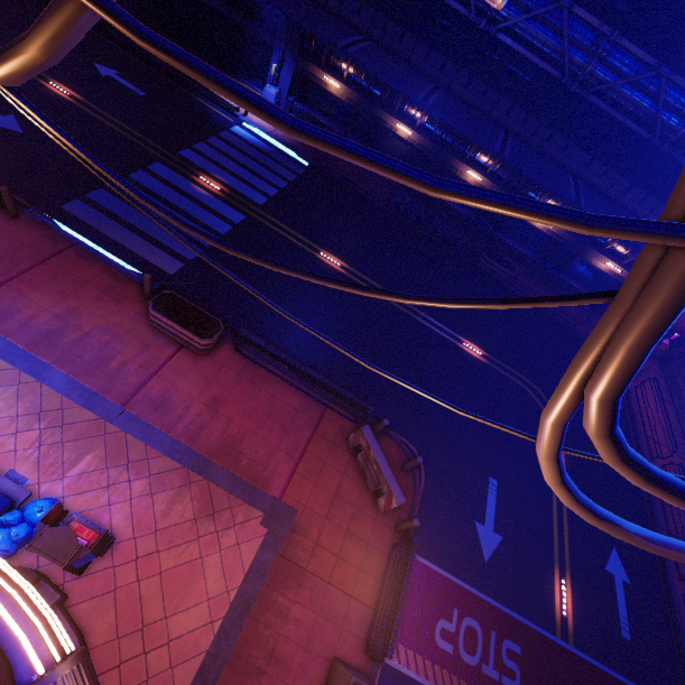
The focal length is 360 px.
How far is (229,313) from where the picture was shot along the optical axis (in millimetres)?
12969

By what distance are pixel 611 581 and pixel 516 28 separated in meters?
22.7

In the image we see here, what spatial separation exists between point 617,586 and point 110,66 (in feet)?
106

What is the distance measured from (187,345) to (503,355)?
47.9 ft

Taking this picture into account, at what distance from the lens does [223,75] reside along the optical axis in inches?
71.0

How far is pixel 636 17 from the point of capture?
28192 millimetres

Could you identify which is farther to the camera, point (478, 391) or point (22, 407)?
point (478, 391)

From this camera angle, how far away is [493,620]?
1063 cm

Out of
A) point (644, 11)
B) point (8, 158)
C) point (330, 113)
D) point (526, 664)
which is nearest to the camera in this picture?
point (526, 664)

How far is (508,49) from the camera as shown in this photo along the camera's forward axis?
18.5 metres

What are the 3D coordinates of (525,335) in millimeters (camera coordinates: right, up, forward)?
(9980, 368, 19777)

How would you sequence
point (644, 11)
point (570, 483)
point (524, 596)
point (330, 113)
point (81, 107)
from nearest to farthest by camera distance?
1. point (570, 483)
2. point (524, 596)
3. point (81, 107)
4. point (330, 113)
5. point (644, 11)

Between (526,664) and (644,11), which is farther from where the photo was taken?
(644,11)

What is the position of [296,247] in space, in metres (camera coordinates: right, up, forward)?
(-2.12, 4.37, 16.43)

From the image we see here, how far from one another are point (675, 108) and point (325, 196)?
1649 cm

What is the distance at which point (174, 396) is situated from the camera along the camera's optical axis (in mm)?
10374

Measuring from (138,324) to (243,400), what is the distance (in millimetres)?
4087

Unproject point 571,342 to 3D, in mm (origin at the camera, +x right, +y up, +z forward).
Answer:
(13429, 0, 21296)

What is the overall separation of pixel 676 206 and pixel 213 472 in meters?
10.3

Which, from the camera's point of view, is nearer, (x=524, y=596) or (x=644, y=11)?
(x=524, y=596)

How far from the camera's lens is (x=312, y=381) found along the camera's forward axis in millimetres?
11567

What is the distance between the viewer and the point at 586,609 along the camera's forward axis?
474 inches

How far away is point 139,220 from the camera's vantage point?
1371 centimetres
